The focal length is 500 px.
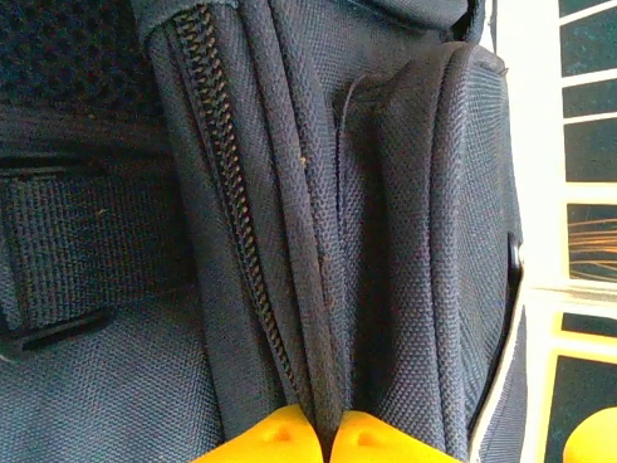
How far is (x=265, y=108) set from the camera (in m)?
0.087

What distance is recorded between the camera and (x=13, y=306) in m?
0.098

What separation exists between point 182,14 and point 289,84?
22 mm

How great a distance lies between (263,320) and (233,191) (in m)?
0.024

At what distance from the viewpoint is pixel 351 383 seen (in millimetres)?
92

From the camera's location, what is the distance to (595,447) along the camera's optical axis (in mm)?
696

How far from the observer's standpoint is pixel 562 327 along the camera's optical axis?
2.656 ft

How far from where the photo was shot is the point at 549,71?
1.650 ft

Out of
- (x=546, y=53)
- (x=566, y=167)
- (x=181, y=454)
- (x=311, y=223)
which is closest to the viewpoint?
(x=311, y=223)

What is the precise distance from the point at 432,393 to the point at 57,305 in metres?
0.077

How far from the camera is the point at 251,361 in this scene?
0.099 m

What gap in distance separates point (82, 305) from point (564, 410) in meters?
0.816

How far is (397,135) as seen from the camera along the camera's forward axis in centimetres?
10.1

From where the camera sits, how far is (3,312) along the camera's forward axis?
97 millimetres

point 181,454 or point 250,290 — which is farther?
point 181,454

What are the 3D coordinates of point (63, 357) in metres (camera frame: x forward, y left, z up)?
(0.105, 0.052, -0.027)

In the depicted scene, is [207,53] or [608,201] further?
[608,201]

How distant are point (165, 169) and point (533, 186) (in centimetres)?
63.1

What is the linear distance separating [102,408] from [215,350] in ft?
0.093

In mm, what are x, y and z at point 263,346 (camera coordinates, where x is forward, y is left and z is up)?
(96, 9, -22)

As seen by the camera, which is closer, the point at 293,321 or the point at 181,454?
the point at 293,321

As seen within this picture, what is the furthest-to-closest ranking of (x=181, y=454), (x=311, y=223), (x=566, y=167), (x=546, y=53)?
(x=566, y=167), (x=546, y=53), (x=181, y=454), (x=311, y=223)

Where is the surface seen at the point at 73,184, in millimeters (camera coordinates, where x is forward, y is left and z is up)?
(103, 48, 9)
